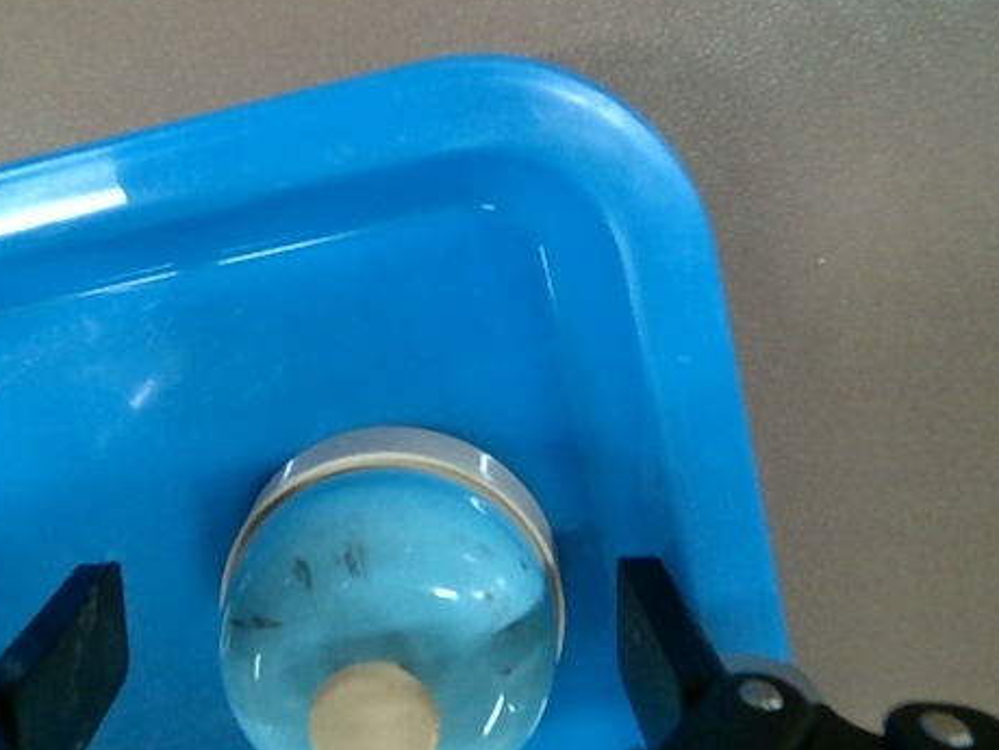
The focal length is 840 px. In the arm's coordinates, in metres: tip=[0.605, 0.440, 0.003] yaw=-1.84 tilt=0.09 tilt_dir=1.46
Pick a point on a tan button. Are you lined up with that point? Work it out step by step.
Tan button: at (374, 725)
Going straight down, the gripper lands at: (371, 574)
Gap right in the image ≈ 0.006 m
Gap up in the image ≈ -0.003 m
Image right, in the arm's axes = (cos(yaw), sin(yaw)) = (cos(-1.84), sin(-1.84)) = (-0.266, -0.964)
Image up, in the arm's axes = (-sin(yaw), cos(yaw)) = (0.964, -0.266)
Move = gap right × image right + gap up × image up = 0.006 × (-0.266, -0.964) + (-0.003) × (0.964, -0.266) = (-0.004, -0.005) m
Goal = tip + move = (0.605, 0.440) + (-0.004, -0.005) = (0.601, 0.435) m
Distance to move = √((-0.004)² + (-0.005)²) = 0.006 m
Lined up (within 0.02 m)? 0.006 < 0.02, so yes
